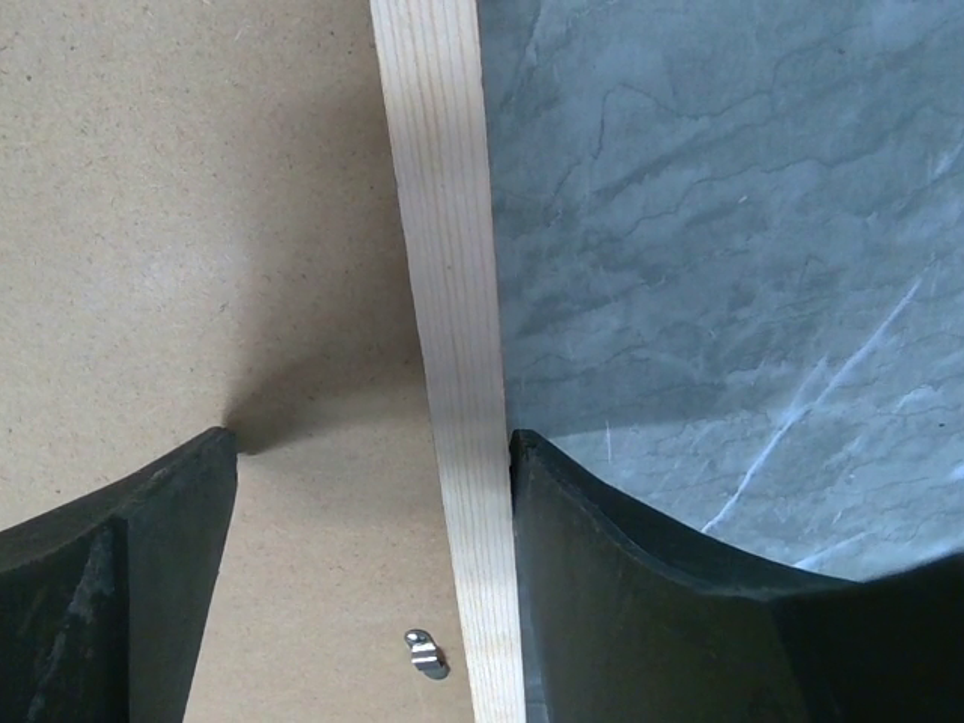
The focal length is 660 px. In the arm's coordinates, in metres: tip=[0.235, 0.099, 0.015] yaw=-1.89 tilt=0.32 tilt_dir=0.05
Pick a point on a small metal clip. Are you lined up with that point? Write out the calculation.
Small metal clip: at (424, 651)
Where the gripper would land: (370, 437)
Offset right in the image ≈ 0.015 m
Offset up in the image ≈ -0.079 m
Image right, in the arm's axes = (cos(yaw), sin(yaw)) = (cos(-1.89), sin(-1.89)) = (-0.314, -0.949)
Image up, in the arm's axes = (-sin(yaw), cos(yaw)) = (0.949, -0.314)
Move = offset right * image right + offset up * image up = 0.015 * (-0.314, -0.949) + (-0.079) * (0.949, -0.314) = (-0.080, 0.011) m
Goal = tip + move = (0.235, 0.099) + (-0.080, 0.011) = (0.155, 0.110) m
Distance to move = sqrt((-0.080)^2 + 0.011^2) = 0.081 m
Lined up (within 0.02 m)? 0.081 >= 0.02, so no
